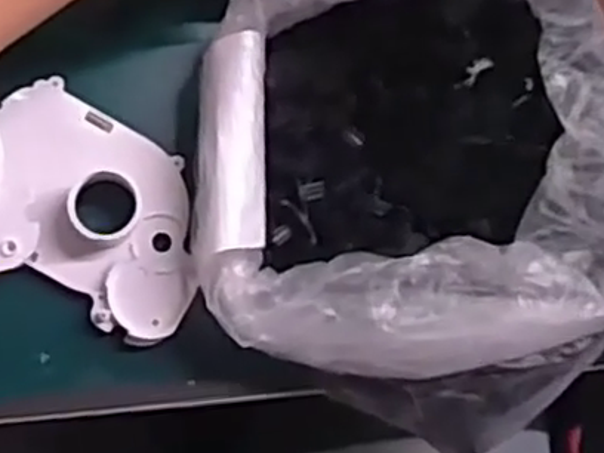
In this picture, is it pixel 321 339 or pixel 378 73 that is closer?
pixel 321 339

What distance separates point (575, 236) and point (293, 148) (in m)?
0.108

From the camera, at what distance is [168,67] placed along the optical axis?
1.302 feet

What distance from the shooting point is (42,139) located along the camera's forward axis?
1.172 ft

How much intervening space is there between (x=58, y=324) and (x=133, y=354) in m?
0.032

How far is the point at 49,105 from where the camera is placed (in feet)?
1.189

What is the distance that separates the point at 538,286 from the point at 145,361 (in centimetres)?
14.9

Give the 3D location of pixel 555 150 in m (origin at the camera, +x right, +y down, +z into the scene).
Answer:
(0.098, -0.030, 0.389)

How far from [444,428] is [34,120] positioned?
20.2cm

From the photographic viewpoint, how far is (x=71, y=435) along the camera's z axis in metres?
0.564

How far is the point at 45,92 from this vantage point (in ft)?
1.195

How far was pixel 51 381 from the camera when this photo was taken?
0.368 meters

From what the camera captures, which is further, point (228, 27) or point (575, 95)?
point (575, 95)

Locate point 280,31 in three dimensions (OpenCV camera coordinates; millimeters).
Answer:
(-8, -73, 360)

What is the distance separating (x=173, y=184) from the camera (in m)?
0.371

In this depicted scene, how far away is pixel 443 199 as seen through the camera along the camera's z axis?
0.383 meters

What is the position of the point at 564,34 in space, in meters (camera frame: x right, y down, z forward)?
(0.102, -0.075, 0.391)

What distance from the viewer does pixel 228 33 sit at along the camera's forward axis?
34.4 cm

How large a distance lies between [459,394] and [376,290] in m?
0.064

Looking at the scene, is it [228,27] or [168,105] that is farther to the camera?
[168,105]

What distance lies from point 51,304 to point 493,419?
182 mm
